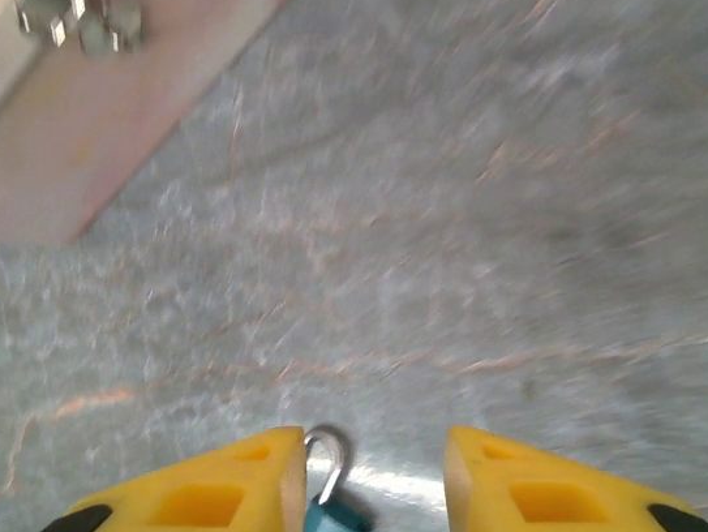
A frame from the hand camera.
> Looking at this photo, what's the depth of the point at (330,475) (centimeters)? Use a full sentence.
Looking through the camera, the point at (330,475) is about 19.5 cm away.
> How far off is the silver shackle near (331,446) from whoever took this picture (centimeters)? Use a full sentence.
From where the picture was taken, the silver shackle near (331,446) is about 19.5 cm away.
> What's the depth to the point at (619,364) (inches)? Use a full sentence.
Measured from the camera, the point at (619,364) is 6.0 in away.
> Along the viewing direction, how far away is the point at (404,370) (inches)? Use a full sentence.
The range from the camera to the point at (404,370) is 7.2 in.
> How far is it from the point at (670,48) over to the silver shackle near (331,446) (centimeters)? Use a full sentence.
The distance separating the point at (670,48) and the silver shackle near (331,446) is roughly 17.5 cm.
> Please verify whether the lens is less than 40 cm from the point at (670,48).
Yes.
